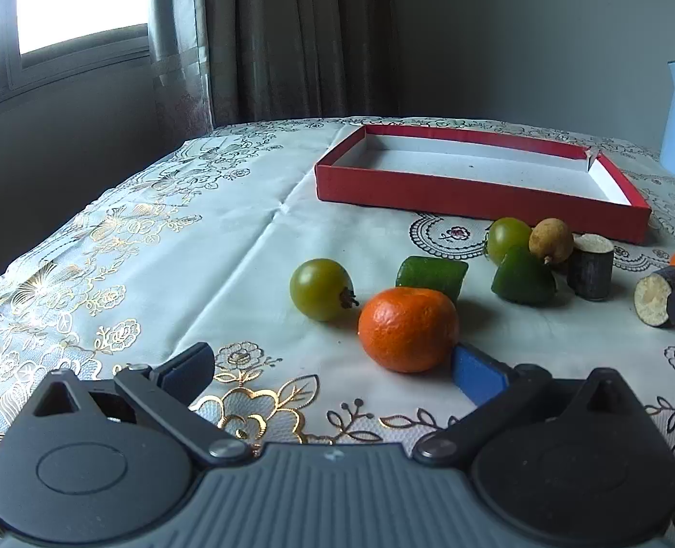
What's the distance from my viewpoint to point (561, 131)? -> 0.584 m.
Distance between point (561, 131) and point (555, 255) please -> 0.582 m.
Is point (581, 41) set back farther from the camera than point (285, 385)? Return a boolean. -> True
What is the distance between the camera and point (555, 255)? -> 0.187 m.
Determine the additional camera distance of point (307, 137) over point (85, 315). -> 0.321 m.
